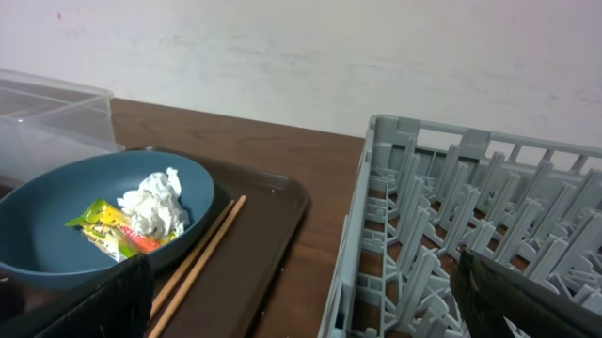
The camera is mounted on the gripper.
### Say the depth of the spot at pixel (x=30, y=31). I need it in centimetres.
68.4 centimetres

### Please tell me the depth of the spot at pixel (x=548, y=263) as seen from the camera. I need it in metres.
0.256 metres

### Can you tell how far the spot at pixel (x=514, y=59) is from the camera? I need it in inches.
19.1 inches

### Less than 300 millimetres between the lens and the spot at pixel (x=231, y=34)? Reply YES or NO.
NO

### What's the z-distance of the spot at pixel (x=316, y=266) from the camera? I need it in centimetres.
31.8 centimetres

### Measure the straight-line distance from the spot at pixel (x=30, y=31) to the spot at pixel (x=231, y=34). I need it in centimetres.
49.4 centimetres

